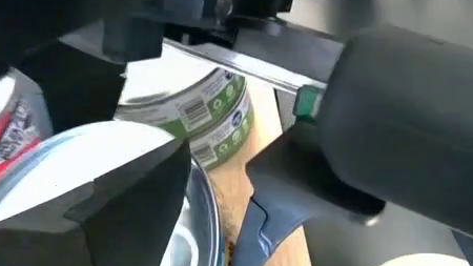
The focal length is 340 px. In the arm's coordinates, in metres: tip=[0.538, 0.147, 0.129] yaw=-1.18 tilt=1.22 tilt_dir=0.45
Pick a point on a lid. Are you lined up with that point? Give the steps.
Lid: at (56, 178)
Going straight down, the gripper lands at: (309, 152)
Error right in the image: about -0.096 m
Error up in the image: about 0.004 m
Image right, in the arm's axes = (cos(yaw), sin(yaw)) = (cos(-1.18), sin(-1.18)) = (0.381, -0.925)
Image up, in the arm's axes = (-sin(yaw), cos(yaw)) = (0.925, 0.381)
Move = error right * image right + error up * image up = -0.096 * (0.381, -0.925) + 0.004 * (0.925, 0.381) = (-0.033, 0.090) m
Target = tip + move = (0.538, 0.147) + (-0.033, 0.090) = (0.505, 0.237) m
Length of the move = sqrt((-0.033)^2 + 0.090^2) = 0.096 m
Lined up (within 0.02 m)? 0.096 >= 0.02, so no
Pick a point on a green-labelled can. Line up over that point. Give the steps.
Green-labelled can: at (203, 111)
Going straight down, the gripper lands at: (309, 152)
Error right in the image: about -0.057 m
Error up in the image: about 0.061 m
Image right, in the arm's axes = (cos(yaw), sin(yaw)) = (cos(-1.18), sin(-1.18)) = (0.381, -0.925)
Image up, in the arm's axes = (-sin(yaw), cos(yaw)) = (0.925, 0.381)
Move = error right * image right + error up * image up = -0.057 * (0.381, -0.925) + 0.061 * (0.925, 0.381) = (0.035, 0.076) m
Target = tip + move = (0.538, 0.147) + (0.035, 0.076) = (0.573, 0.223) m
Length of the move = sqrt(0.035^2 + 0.076^2) = 0.084 m
Lined up before moving (within 0.02 m)? 0.084 >= 0.02, so no
